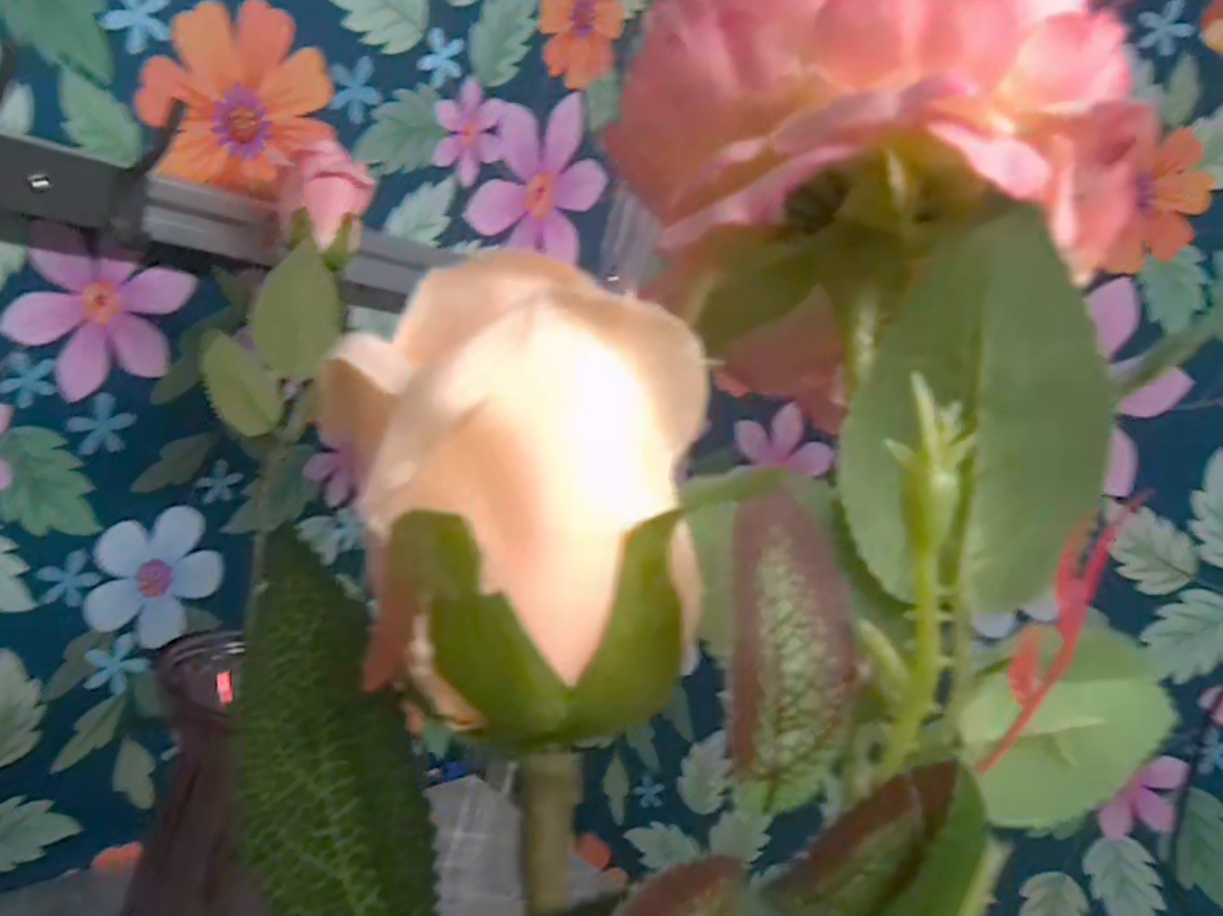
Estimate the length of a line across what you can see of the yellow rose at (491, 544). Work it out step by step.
Physical size ~ 5.4 cm
Opposite edges: (467, 723), (532, 255)
Apparent size = sqrt((532 - 467)**2 + (723 - 255)**2) = 472 px
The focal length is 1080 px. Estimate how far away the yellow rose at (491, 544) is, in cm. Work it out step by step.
Distance = focal length * physical size / apparent size = 1080 * 5.4 / 472 = 12.4 cm
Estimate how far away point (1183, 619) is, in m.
0.69
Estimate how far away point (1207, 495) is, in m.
0.67
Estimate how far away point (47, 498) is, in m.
0.61
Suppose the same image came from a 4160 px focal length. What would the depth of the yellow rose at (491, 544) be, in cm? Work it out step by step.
Distance = focal length * physical size / apparent size = 4160 * 5.4 / 472 = 47.6 cm
